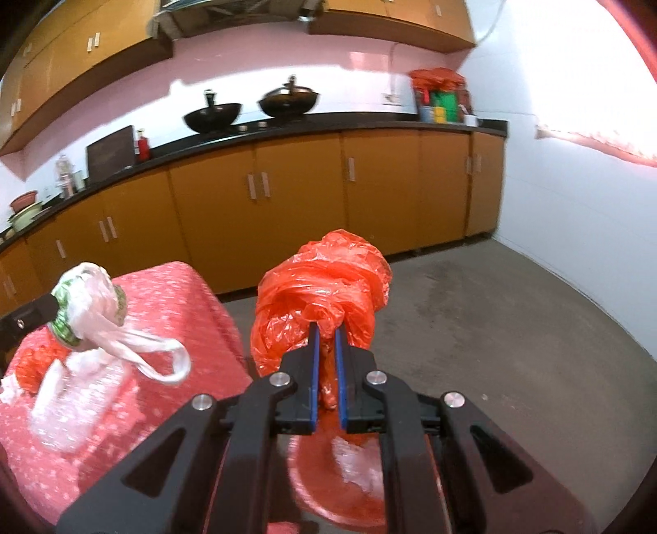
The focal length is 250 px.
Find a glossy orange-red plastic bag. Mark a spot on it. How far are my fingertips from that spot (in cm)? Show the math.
Where the fingertips would meet: at (329, 337), depth ≈ 12.9 cm
Glossy orange-red plastic bag: at (336, 279), depth ≈ 13.6 cm
Forward = object depth - fingertip depth = 13.6 - 12.9 = 0.7 cm
Right of the fingertips ≈ 0.4 cm
Down from the fingertips ≈ -3.1 cm
Total distance = √(forward² + right² + down²) = √(0.7² + 0.4² + (-3.1)²) = 3.2 cm
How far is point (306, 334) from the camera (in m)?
0.123
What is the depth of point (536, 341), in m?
0.751
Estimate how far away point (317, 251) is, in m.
0.148
